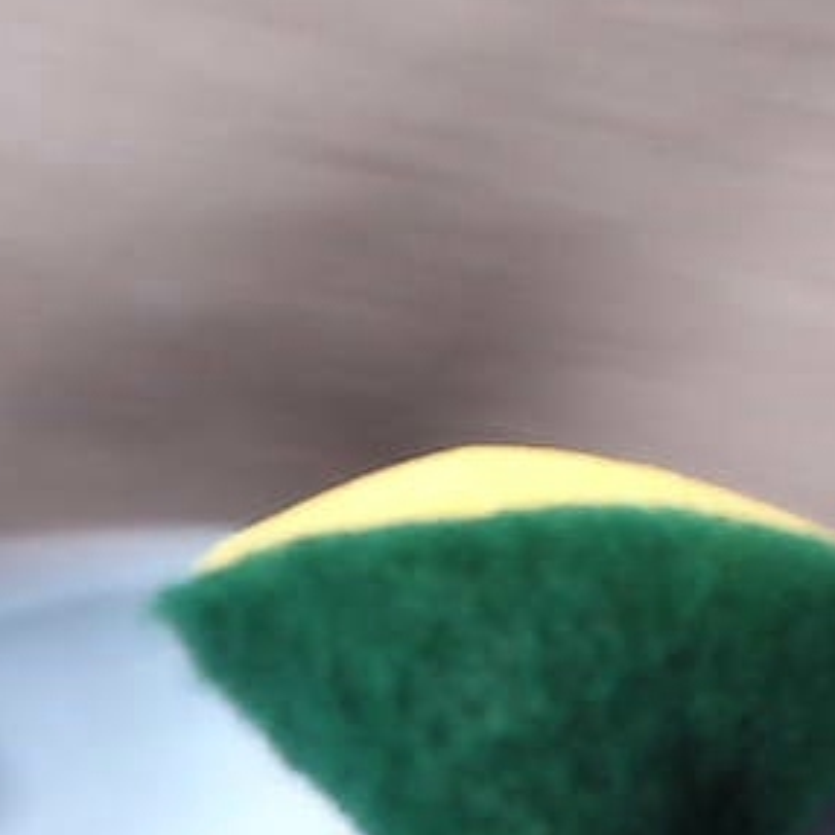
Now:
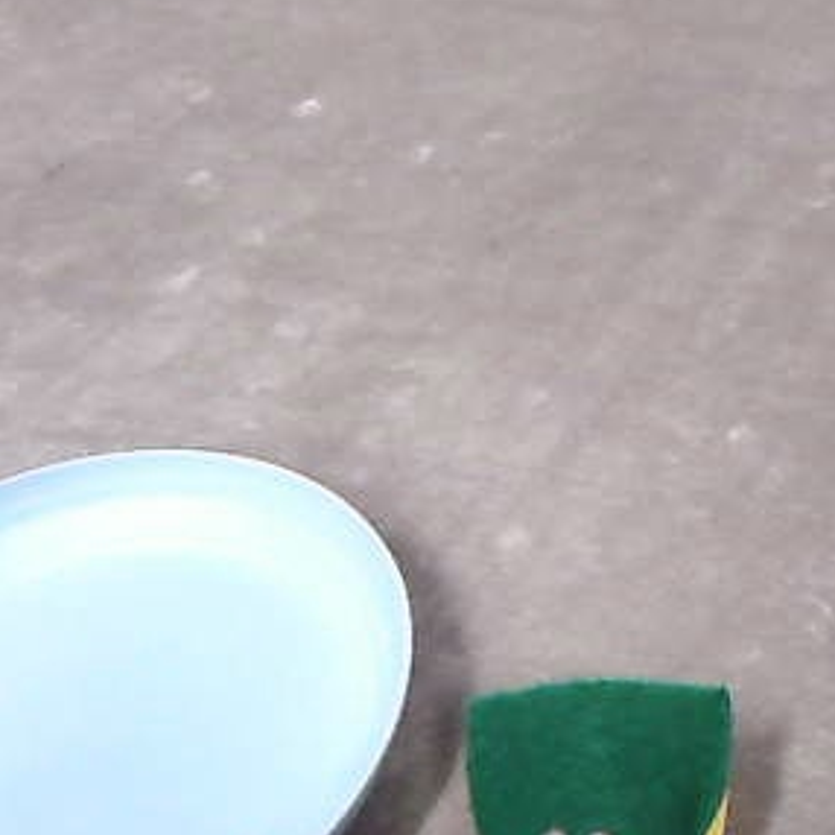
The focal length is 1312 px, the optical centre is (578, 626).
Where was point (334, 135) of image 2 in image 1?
out of view
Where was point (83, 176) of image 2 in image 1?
out of view
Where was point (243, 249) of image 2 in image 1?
out of view
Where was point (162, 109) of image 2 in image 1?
out of view
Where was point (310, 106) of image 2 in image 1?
out of view
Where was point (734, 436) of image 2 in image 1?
out of view
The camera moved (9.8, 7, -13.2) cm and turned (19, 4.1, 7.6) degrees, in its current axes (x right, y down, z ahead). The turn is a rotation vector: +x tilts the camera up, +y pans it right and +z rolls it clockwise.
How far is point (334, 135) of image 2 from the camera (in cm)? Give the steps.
Same point in image 1: out of view, so can't triangulate
Depth by eye ≈ 59.9 cm
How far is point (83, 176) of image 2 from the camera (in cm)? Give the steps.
Same point in image 1: out of view, so can't triangulate
Depth by eye ≈ 60.1 cm
